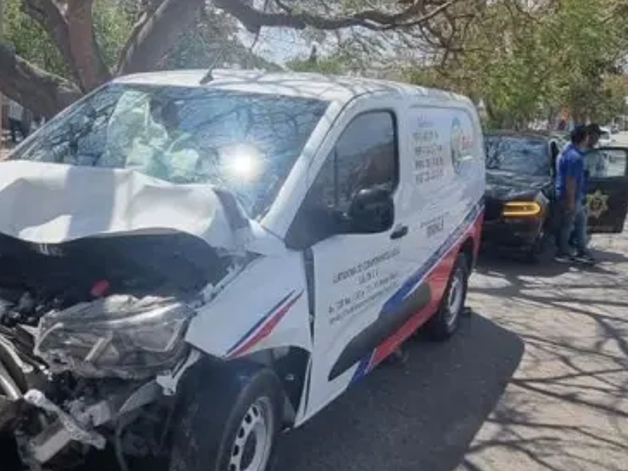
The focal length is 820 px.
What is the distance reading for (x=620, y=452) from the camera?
194 inches

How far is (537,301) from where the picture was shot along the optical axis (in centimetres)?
876

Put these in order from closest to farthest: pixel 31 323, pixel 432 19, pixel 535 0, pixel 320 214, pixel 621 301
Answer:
pixel 31 323, pixel 320 214, pixel 621 301, pixel 432 19, pixel 535 0

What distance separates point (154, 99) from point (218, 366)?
6.19 feet

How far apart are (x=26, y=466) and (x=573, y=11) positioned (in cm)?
1180

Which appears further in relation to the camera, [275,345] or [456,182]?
[456,182]

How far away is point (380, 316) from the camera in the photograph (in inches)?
188

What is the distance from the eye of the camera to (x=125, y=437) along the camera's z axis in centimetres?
324

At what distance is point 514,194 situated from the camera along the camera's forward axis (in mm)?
10259

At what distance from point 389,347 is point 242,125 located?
1751 mm

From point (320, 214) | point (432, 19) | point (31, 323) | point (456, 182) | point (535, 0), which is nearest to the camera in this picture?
point (31, 323)

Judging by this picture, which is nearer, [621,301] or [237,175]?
[237,175]

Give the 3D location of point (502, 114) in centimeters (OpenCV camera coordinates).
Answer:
(462, -296, 2062)

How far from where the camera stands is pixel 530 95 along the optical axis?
16.3 metres

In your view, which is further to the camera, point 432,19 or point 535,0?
point 535,0

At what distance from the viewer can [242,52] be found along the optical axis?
1418 centimetres

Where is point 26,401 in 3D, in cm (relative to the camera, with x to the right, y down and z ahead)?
(-103, 60, 286)

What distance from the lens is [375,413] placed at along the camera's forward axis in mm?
5103

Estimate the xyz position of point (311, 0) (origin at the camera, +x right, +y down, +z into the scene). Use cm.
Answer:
(-5, -332, 1167)

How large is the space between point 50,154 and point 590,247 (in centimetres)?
997

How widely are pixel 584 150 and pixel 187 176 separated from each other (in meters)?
8.05

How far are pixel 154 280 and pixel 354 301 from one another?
4.46ft

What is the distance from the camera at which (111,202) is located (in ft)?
11.2
